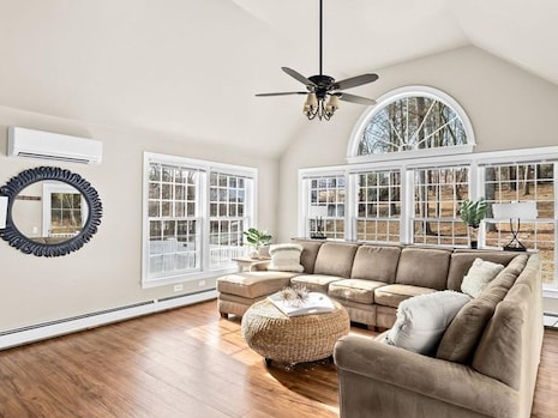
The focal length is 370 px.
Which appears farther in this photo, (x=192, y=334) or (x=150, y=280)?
(x=150, y=280)

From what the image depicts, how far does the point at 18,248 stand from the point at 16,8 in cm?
233

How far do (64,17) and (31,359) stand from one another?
320 cm

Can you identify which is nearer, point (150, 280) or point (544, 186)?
point (544, 186)

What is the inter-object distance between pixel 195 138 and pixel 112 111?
128 centimetres

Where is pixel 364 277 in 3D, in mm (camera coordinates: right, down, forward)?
(1137, 905, 4866)

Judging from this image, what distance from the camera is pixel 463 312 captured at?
6.38ft

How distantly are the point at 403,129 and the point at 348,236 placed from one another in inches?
75.9

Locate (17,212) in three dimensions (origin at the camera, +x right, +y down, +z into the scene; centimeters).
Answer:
(-274, 4, 427)

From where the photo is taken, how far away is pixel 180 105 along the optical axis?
5.08 metres

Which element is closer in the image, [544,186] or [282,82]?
[544,186]

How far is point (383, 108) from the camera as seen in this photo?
5742mm

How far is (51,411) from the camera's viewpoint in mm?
2837

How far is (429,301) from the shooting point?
213cm

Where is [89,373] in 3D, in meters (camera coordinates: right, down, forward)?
(-1.63, 1.43, 3.46)

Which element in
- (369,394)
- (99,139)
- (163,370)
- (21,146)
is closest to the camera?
(369,394)

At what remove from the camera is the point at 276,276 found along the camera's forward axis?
16.7 feet

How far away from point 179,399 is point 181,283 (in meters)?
2.95

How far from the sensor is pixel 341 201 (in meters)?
6.29

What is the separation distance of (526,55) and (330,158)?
3236 millimetres

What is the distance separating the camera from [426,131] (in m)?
5.28

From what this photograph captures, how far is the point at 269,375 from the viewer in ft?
10.7

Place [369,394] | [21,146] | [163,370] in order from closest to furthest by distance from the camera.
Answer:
[369,394] < [163,370] < [21,146]
